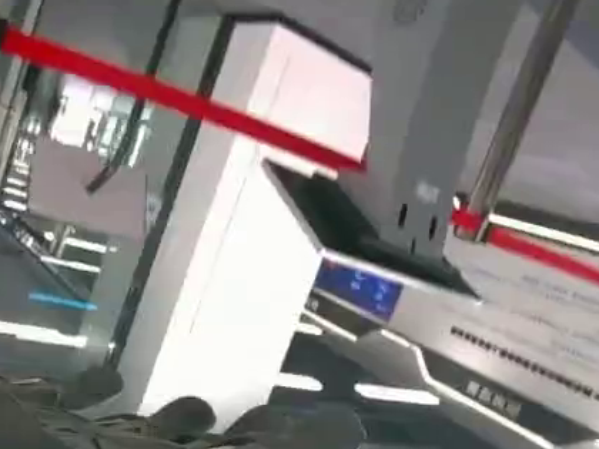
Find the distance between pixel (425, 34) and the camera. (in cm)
129 centimeters.
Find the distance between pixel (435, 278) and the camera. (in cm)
133 centimeters.
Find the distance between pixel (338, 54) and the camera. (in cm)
371 centimeters.
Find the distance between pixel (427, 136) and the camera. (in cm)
130 centimeters.
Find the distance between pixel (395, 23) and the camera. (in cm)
137 centimeters.
